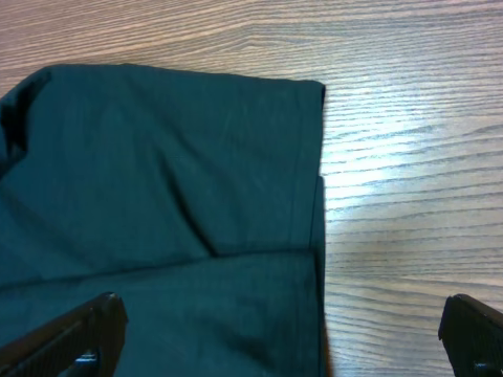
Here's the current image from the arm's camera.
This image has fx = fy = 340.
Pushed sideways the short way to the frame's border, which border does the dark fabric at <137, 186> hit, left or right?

Left.

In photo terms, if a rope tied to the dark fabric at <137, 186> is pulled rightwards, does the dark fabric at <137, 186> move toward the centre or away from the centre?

Toward the centre.

